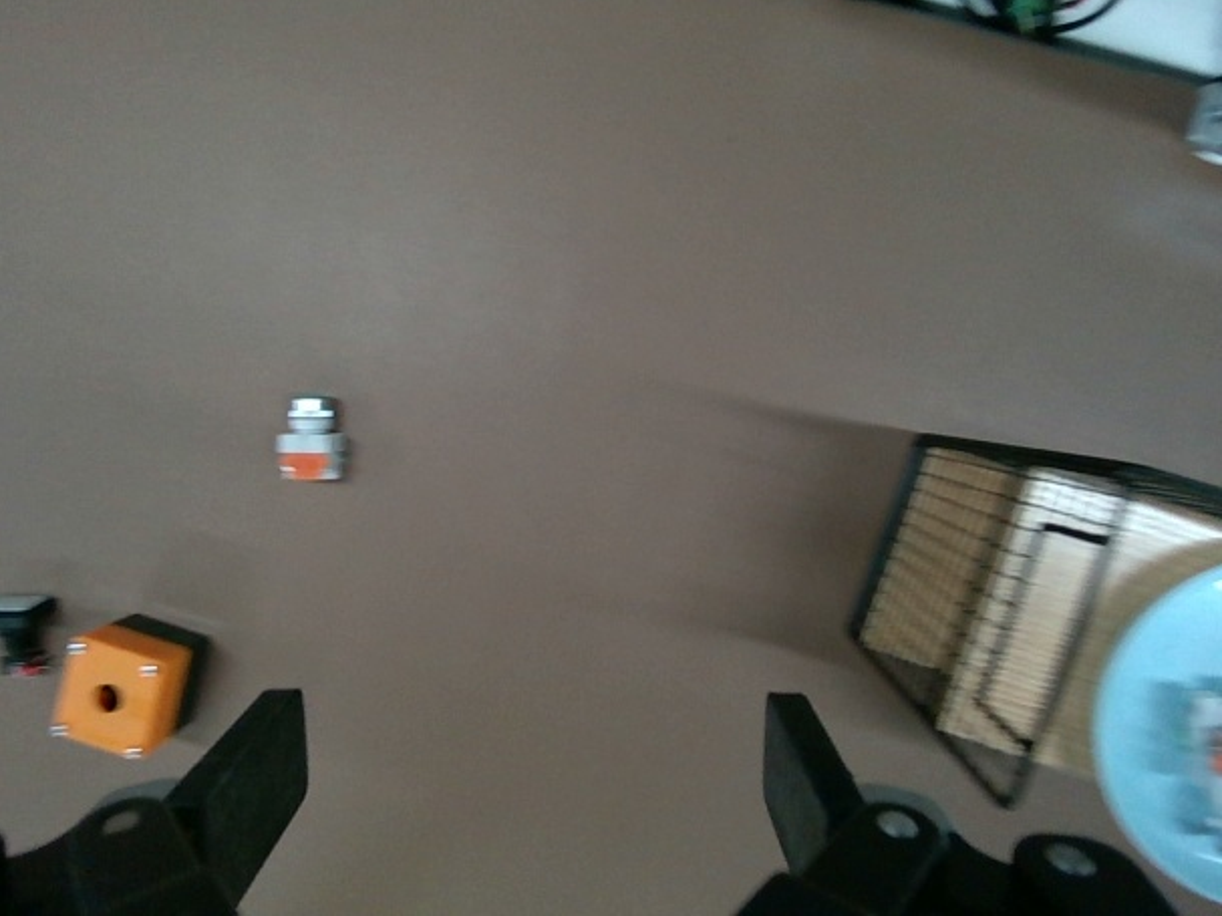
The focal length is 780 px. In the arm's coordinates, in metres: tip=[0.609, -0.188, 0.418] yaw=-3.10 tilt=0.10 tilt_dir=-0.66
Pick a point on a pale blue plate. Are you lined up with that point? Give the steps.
Pale blue plate: at (1156, 719)
Spot straight below the gripper: (615, 510)
Offset right in the image ≈ 0.281 m
Offset up in the image ≈ -0.093 m
Image right, in the arm's axes = (cos(yaw), sin(yaw)) = (cos(-3.10), sin(-3.10)) = (-0.999, -0.042)
Image up, in the arm's axes = (-sin(yaw), cos(yaw)) = (0.042, -0.999)
Move = offset right · image right + offset up · image up = 0.281 · (-0.999, -0.042) + (-0.093) · (0.042, -0.999) = (-0.285, 0.081) m
Goal = tip + move = (0.609, -0.188) + (-0.285, 0.081) = (0.324, -0.107) m
Distance to move = √((-0.285)² + 0.081²) = 0.296 m
Lined up (within 0.02 m)? 0.296 ≥ 0.02, so no
